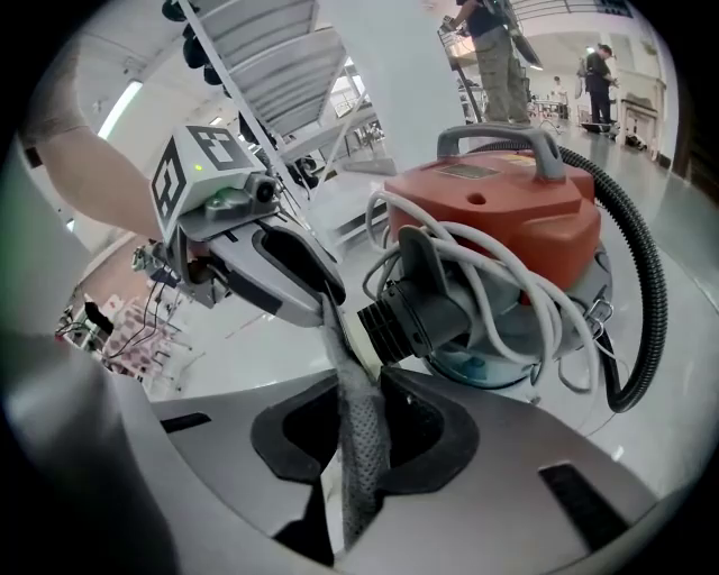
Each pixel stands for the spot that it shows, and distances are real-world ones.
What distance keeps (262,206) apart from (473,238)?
171 mm

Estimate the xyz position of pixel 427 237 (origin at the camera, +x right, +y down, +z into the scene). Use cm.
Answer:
(3.2, -2.6, 8.4)

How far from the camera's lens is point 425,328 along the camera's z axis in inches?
4.09

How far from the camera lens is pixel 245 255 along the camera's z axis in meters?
0.104

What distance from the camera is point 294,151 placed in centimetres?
60.2

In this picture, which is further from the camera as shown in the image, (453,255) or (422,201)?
(422,201)

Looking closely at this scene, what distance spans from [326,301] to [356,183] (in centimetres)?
141.7

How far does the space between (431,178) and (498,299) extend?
0.397 ft

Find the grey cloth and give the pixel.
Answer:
[360, 450]

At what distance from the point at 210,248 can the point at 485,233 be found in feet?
0.594

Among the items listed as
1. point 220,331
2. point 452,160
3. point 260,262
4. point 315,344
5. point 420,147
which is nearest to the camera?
point 260,262

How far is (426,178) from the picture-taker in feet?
0.466

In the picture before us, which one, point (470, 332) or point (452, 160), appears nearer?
point (470, 332)

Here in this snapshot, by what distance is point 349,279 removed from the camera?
812 mm

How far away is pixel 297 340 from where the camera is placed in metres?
0.679

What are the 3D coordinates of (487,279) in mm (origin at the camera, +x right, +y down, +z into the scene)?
(81, -5, 101)

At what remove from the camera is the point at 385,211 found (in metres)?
0.824

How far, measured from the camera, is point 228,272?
0.098m
